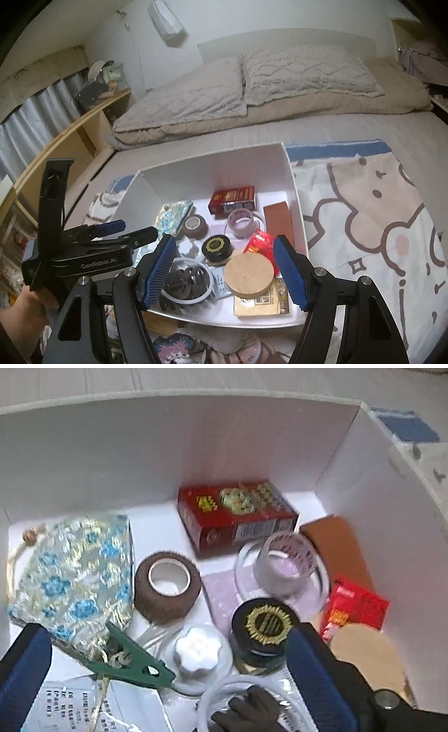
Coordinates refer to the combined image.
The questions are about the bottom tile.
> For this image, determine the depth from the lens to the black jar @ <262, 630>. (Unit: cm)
22.3 centimeters
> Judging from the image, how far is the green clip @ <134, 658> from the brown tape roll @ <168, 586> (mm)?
58 millimeters
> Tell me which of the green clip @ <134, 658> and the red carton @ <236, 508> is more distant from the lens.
the red carton
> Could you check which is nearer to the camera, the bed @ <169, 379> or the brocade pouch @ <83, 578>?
the brocade pouch
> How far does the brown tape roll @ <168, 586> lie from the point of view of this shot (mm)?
235 millimeters
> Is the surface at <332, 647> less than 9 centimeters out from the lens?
no
